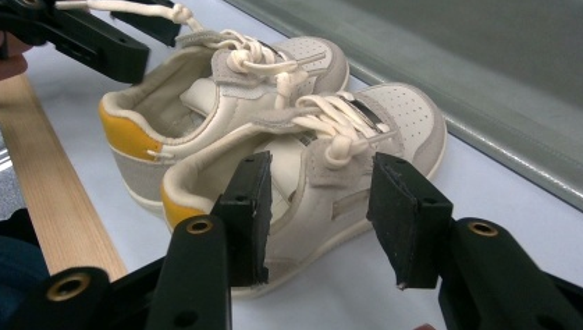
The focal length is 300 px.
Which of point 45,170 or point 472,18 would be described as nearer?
point 45,170

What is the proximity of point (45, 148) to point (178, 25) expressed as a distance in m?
0.164

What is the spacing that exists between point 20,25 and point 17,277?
205 mm

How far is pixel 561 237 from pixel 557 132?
7.1 centimetres

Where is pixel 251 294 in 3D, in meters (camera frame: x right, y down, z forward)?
(-0.020, 0.063, 0.147)

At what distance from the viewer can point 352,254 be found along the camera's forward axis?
15.8 centimetres

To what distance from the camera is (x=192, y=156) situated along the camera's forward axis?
117 mm

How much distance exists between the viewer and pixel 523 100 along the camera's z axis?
0.207m

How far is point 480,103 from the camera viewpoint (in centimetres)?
20.8

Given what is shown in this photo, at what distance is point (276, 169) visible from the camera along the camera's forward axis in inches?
4.64

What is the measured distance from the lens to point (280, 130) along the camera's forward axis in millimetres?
119

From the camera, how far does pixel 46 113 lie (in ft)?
0.788

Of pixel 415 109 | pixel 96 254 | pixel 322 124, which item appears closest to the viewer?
pixel 322 124

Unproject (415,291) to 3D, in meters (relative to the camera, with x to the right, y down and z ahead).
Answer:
(0.060, 0.061, 0.145)

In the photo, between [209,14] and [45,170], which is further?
[209,14]

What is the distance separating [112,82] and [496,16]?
340 millimetres

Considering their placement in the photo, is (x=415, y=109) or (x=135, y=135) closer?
(x=135, y=135)

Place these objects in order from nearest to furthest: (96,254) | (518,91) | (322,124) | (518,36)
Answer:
(322,124) → (96,254) → (518,91) → (518,36)

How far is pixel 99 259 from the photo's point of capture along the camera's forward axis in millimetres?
185

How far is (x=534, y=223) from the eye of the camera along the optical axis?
162 mm

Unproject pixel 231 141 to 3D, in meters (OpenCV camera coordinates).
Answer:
(-0.025, -0.010, 0.126)

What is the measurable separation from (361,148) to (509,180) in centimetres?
12.3

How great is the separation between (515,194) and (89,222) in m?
0.267
